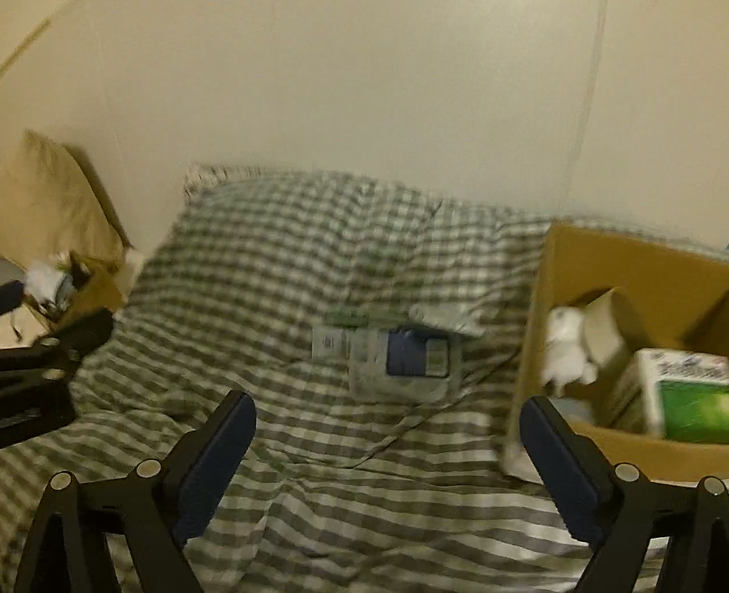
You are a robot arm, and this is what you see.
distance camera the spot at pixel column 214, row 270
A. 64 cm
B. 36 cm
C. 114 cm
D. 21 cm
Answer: B. 36 cm
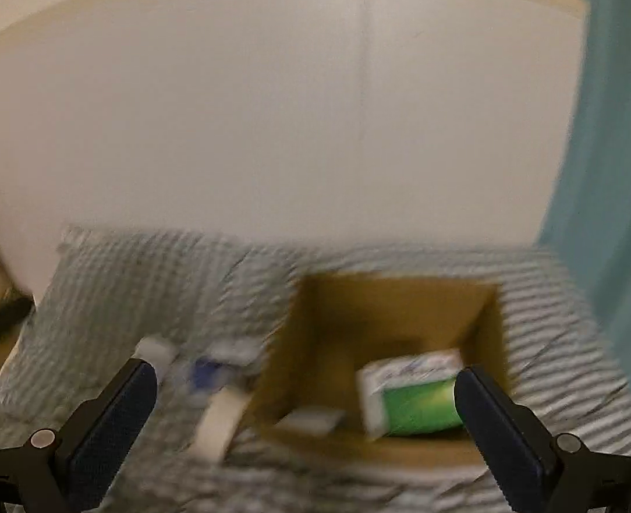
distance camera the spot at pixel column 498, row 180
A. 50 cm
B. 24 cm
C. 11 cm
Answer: A. 50 cm
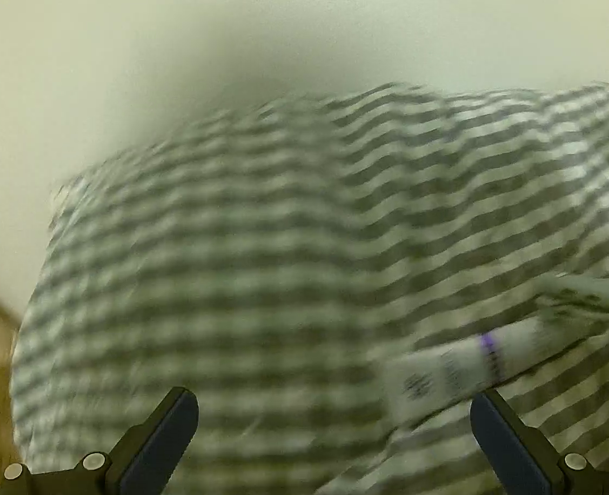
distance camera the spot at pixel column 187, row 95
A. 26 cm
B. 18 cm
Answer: A. 26 cm
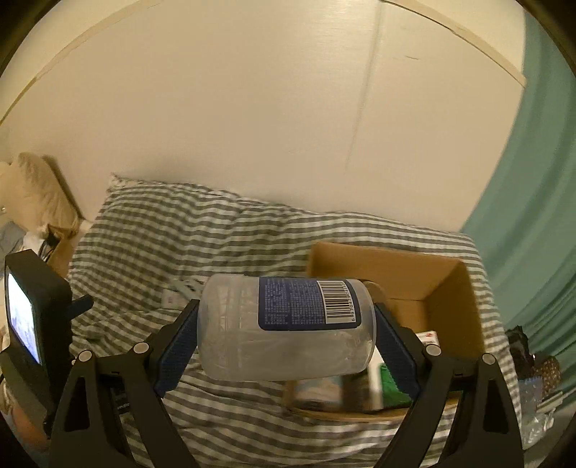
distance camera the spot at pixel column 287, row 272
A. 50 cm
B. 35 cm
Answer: B. 35 cm
